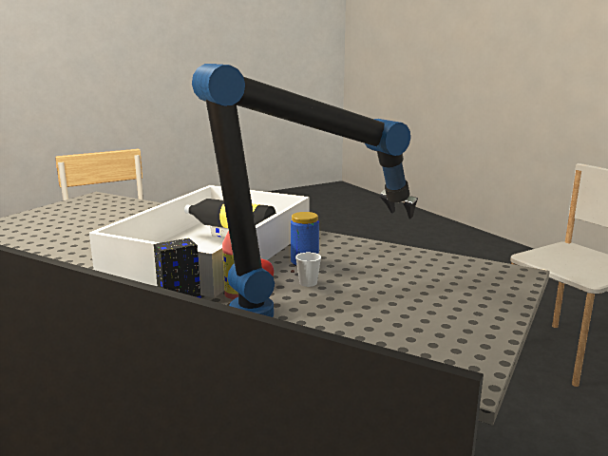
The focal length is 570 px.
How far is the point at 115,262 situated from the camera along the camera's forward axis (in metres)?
1.55

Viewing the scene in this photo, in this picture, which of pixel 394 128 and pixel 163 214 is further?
pixel 163 214

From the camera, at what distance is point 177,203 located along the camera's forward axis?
1895mm

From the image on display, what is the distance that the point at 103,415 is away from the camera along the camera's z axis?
1.17m

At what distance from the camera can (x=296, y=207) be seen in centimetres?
184.5

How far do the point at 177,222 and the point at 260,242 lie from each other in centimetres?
40.7

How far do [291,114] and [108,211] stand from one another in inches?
48.25

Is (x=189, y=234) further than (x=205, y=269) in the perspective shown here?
Yes

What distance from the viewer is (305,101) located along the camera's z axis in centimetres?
122.7

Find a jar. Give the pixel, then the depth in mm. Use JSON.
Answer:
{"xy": [304, 234], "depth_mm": 1604}

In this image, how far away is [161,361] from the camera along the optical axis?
103.1 cm

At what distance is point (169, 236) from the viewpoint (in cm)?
188.0

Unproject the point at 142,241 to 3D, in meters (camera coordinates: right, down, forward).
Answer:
(-0.425, 0.036, 1.493)

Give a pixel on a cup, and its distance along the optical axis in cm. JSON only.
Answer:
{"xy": [308, 268], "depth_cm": 148.6}

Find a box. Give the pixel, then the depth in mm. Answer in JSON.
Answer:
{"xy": [178, 266], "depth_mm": 1346}

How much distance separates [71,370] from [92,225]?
928 mm

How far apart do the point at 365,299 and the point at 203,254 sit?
42.3 centimetres

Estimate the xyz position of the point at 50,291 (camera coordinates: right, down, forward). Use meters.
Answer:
(-0.511, 0.127, 1.141)

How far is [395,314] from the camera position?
1.35m

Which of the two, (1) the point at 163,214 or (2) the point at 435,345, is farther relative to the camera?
(1) the point at 163,214
